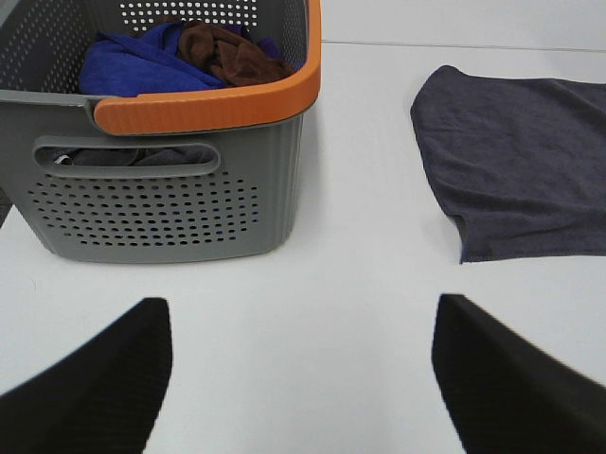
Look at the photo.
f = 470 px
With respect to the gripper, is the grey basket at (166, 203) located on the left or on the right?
Left.
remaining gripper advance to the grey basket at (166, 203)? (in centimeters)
Approximately 23.3 centimeters.
